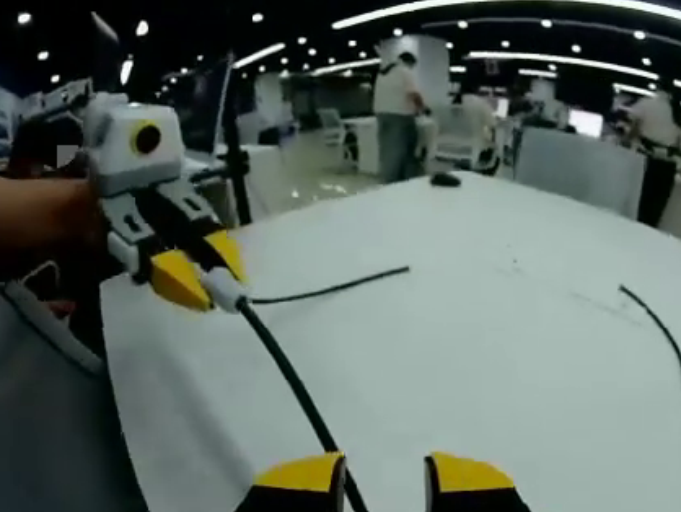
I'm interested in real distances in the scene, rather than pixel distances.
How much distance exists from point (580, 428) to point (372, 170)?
4.356 meters

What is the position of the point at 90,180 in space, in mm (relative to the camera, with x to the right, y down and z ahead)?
(-204, -66, 222)

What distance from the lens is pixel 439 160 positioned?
130.77 inches

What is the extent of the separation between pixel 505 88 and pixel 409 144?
4.382ft

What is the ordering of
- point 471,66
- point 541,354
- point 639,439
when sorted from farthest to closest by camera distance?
point 471,66
point 541,354
point 639,439

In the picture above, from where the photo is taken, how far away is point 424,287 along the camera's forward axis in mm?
482

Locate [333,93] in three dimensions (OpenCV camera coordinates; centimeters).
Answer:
(-17.5, -291.0, 571.1)

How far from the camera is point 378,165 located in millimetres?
4170

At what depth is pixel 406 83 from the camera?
341.5cm

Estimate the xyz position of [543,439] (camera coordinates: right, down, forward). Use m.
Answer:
(0.174, 0.157, 0.230)

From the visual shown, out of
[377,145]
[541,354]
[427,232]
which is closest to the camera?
[541,354]

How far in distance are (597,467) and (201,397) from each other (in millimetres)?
383

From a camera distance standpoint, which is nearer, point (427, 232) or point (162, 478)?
point (162, 478)

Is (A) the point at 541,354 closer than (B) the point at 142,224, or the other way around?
(B) the point at 142,224

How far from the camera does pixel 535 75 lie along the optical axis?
16.284ft

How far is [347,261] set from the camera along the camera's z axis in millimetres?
578

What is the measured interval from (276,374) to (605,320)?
43.3cm

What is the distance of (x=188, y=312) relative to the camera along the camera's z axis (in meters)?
0.469

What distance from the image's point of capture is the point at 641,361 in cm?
28.4

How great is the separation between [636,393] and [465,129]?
317.9 centimetres

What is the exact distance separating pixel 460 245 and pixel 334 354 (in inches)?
14.13

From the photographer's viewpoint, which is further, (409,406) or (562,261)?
(562,261)

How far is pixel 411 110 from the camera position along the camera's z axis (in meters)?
3.518
